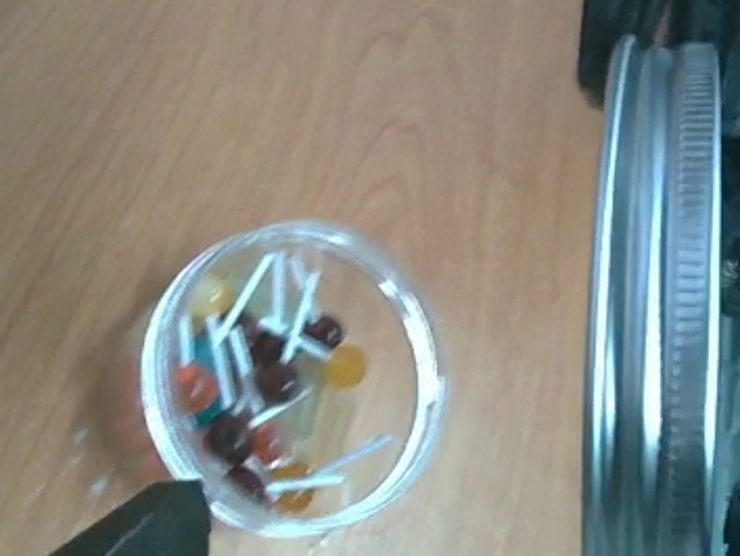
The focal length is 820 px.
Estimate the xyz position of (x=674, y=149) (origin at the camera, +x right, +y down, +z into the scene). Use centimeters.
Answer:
(3.4, -1.4, 8.7)

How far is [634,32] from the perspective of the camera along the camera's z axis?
0.359 feet

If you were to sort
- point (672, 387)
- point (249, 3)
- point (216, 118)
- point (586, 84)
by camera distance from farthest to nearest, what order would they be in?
point (249, 3), point (216, 118), point (586, 84), point (672, 387)

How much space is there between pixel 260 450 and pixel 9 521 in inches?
2.69

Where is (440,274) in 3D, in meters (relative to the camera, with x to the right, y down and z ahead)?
(0.028, -0.001, 0.326)

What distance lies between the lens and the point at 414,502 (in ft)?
0.96

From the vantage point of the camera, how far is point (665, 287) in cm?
8.0

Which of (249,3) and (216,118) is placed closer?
(216,118)

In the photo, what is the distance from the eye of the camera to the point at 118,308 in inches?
10.37

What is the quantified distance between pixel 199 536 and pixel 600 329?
51mm

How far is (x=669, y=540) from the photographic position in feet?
0.26

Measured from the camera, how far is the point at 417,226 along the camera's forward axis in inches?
12.88

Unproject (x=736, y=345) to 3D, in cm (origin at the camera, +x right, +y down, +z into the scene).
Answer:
(18.6, 3.5, 39.9)

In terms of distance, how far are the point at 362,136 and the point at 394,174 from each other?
0.02 metres

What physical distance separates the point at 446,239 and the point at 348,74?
78 millimetres

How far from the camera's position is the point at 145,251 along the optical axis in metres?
0.27

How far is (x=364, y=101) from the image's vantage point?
333mm

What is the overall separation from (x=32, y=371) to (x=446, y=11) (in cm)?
23.3

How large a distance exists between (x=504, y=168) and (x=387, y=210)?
6.8 cm

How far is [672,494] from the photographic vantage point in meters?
0.08

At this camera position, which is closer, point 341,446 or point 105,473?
point 105,473

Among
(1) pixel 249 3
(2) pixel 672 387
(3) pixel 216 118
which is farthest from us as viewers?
(1) pixel 249 3

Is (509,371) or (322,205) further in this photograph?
(509,371)
